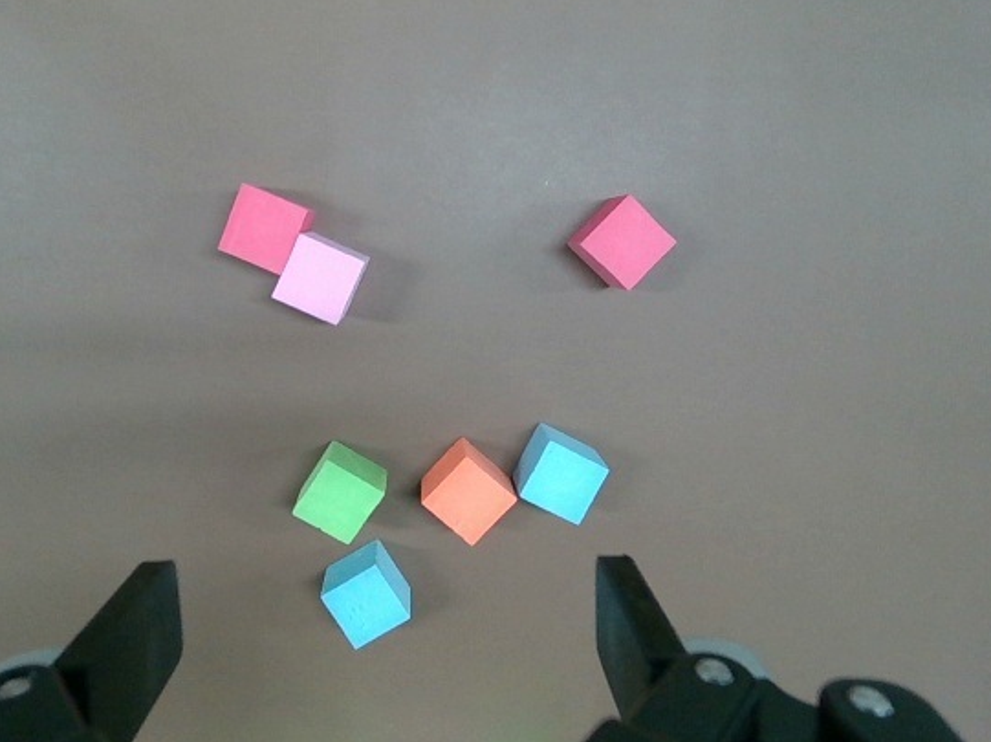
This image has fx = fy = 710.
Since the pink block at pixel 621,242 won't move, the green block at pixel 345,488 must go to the right in the image to meet it.
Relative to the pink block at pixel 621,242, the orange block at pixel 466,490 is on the left in the image.
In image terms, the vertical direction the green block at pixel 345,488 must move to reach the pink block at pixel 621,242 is up.
